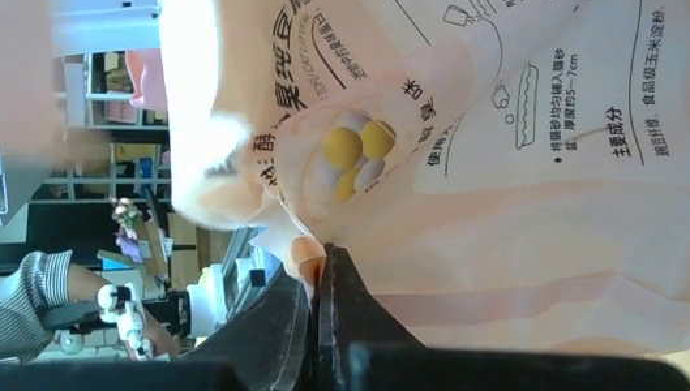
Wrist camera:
- camera-to-spot at (658, 180) distance: 6.9 inches
- depth at the spot at (311, 327): 3.7 inches
- farther from lens, the spot at (519, 87) or the spot at (206, 89): The spot at (519, 87)
- the spot at (658, 180) to the spot at (462, 180) straight line: 2.5 inches
- straight-line distance the spot at (519, 87) to the spot at (582, 210): 1.6 inches
- camera range to the spot at (462, 180): 6.5 inches
- depth of the spot at (384, 1): 6.6 inches
- the spot at (582, 210) distance from viewpoint: 6.7 inches
